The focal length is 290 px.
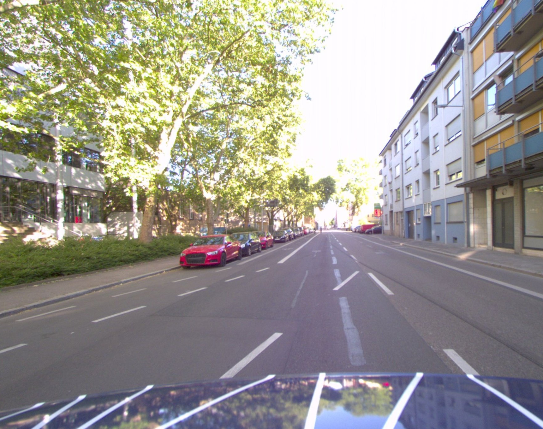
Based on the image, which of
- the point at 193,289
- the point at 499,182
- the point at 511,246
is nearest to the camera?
the point at 193,289

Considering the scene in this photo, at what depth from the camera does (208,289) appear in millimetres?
8775

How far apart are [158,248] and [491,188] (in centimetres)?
1757

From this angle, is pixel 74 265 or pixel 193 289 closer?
pixel 193 289

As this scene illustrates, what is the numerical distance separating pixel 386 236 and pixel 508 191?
23446 mm

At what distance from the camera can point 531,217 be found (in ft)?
35.4

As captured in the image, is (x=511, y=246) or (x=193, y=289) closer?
(x=193, y=289)

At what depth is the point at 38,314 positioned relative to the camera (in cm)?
757

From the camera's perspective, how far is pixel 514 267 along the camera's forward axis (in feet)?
29.1

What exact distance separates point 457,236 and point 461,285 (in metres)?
12.4

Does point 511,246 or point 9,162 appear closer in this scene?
point 511,246

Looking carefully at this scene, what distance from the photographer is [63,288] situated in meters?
9.99

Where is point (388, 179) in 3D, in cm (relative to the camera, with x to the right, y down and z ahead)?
(1679, -498, 3843)

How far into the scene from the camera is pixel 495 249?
12947mm

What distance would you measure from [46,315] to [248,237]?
12.5 meters

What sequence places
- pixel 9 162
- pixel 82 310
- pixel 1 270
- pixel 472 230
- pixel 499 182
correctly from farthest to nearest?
pixel 9 162 → pixel 472 230 → pixel 499 182 → pixel 1 270 → pixel 82 310

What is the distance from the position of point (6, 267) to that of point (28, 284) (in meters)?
0.77

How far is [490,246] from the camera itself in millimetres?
13287

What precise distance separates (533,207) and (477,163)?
4.81 meters

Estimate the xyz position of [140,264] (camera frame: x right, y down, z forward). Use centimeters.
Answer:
(-579, 238, 1461)

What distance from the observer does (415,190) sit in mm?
26063

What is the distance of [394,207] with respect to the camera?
114ft

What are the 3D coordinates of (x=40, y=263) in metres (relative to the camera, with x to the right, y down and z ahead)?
(-7.00, 1.61, 10.48)
